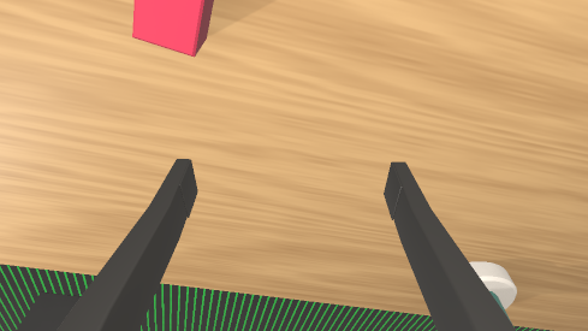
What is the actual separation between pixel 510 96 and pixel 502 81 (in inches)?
0.61

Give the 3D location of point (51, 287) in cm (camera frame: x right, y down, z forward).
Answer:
(-139.9, 69.6, 193.2)

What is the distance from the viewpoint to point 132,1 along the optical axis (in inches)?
7.39

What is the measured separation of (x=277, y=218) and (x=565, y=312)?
391mm

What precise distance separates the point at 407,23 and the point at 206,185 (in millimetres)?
195

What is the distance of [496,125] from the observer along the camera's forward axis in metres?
0.24

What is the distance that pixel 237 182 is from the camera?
0.910ft

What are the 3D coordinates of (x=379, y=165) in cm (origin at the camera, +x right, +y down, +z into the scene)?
(6.9, 0.0, 26.6)

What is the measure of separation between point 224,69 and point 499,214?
272 millimetres

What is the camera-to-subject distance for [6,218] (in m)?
0.30

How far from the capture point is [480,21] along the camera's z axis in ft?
0.64

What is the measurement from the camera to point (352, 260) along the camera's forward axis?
0.35 m

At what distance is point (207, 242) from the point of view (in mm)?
327

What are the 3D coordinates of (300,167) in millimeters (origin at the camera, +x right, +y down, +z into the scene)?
(5, 2, 267)

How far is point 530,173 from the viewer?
272 mm

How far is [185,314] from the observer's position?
2.14m
